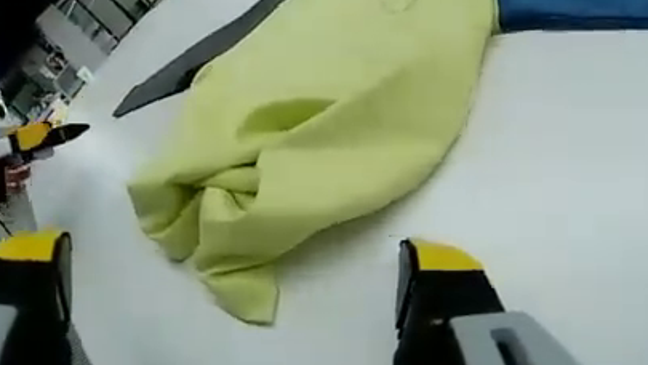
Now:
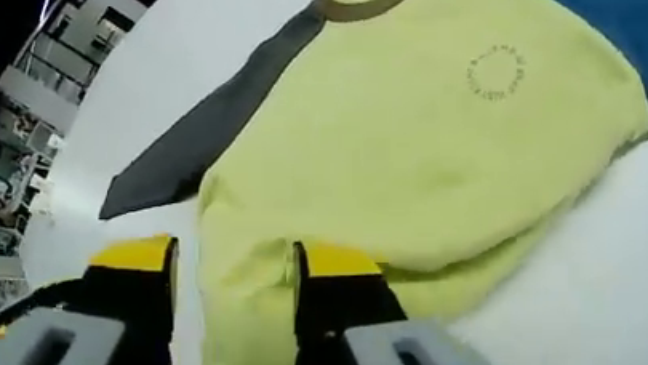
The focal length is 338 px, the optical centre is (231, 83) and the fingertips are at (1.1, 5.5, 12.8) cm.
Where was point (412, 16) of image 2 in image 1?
out of view
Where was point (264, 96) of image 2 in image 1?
[260, 22]
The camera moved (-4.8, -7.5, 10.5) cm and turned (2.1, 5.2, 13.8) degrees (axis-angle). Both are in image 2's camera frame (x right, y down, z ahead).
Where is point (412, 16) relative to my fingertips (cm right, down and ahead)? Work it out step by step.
Match in image 1: out of view, so can't triangulate
Depth ≈ 20.4 cm
Right of the camera ≈ 12.4 cm
Down from the camera ≈ -4.5 cm
From the fingertips = (right, down, depth) - fingertips = (12.4, -4.5, 20.4) - (1.1, 5.5, 12.8) = (11.3, -10.0, 7.6) cm
Between the fingers? no
